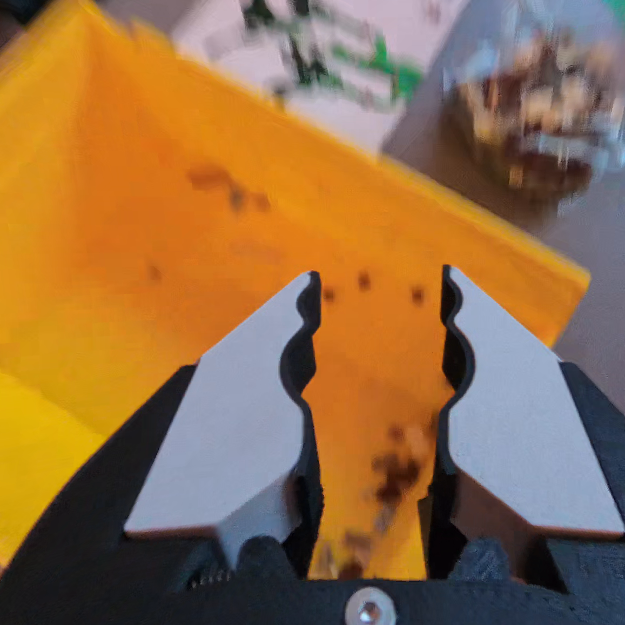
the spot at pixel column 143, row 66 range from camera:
24.8 centimetres
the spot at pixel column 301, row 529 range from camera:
24.9 centimetres
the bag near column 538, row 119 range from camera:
23.4 centimetres
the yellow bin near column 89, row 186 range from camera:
29.3 centimetres
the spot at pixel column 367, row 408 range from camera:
26.8 centimetres
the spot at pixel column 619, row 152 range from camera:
22.5 centimetres
